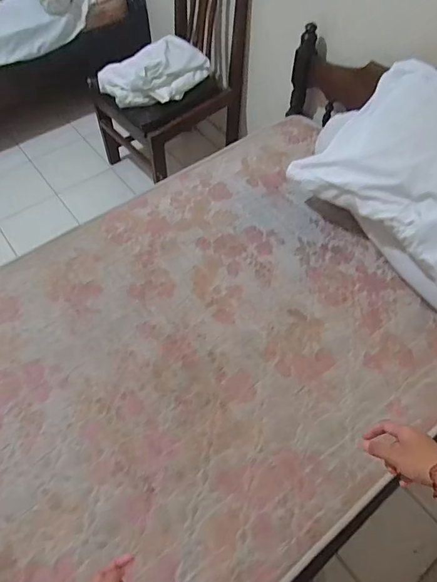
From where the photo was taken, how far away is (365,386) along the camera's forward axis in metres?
0.96

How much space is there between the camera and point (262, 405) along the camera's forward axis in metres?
0.94

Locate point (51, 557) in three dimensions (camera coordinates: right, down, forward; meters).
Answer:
(-0.310, 0.493, 0.769)

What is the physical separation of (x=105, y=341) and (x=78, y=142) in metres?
1.53

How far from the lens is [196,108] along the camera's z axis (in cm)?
174.5

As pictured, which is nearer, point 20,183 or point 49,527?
point 49,527

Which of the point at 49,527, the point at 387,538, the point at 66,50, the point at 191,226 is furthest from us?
the point at 66,50

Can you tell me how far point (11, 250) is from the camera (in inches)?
72.85

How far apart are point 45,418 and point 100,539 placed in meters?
0.28

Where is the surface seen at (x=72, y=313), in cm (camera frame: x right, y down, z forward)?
(-37.2, 5.7, 106.3)

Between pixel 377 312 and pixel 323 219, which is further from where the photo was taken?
pixel 323 219

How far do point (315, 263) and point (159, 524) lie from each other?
73.1 cm

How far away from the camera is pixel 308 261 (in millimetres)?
1141

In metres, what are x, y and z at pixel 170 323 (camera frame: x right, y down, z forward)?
(-0.121, 0.081, 1.048)

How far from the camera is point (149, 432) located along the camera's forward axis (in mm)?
905

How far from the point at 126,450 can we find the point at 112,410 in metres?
0.10

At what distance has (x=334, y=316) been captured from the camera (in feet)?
3.45

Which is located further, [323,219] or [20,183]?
[20,183]

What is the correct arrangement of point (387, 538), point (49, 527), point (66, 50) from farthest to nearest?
point (66, 50) → point (387, 538) → point (49, 527)

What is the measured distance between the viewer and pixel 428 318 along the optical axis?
1042 mm

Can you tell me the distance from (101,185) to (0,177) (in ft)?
1.61

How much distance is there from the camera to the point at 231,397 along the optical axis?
95.3cm

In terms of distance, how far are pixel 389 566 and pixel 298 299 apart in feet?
3.25
